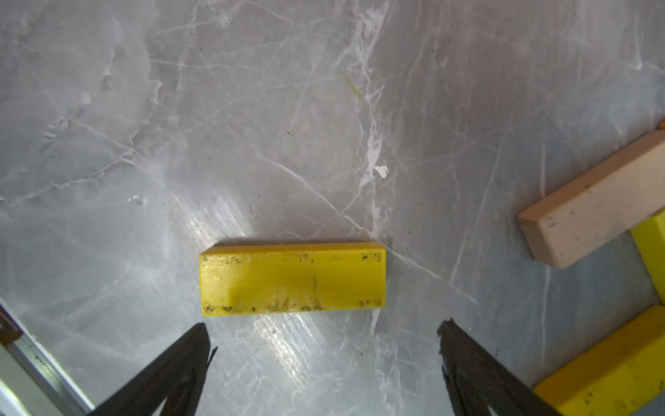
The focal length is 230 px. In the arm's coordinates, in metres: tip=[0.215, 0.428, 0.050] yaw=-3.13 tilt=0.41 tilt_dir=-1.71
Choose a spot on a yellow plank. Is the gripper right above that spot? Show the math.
Yellow plank: at (292, 279)
Where the gripper would land: (324, 311)
Offset right in the picture ≈ -0.016 m
Offset up in the picture ≈ 0.015 m
Picture right, in the arm's axes = (cos(yaw), sin(yaw)) = (cos(-3.13), sin(-3.13)) = (-1.000, -0.012)
Picture up, in the arm's axes = (-sin(yaw), cos(yaw)) = (0.012, -1.000)
Move = offset right × picture right + offset up × picture up = -0.016 × (-1.000, -0.012) + 0.015 × (0.012, -1.000) = (0.016, -0.015) m
Target = tip + move = (0.215, 0.428) + (0.016, -0.015) = (0.231, 0.413) m
Length of the move = √(0.016² + (-0.015)²) = 0.022 m
Lined up (within 0.02 m)? 0.022 ≥ 0.02, so no
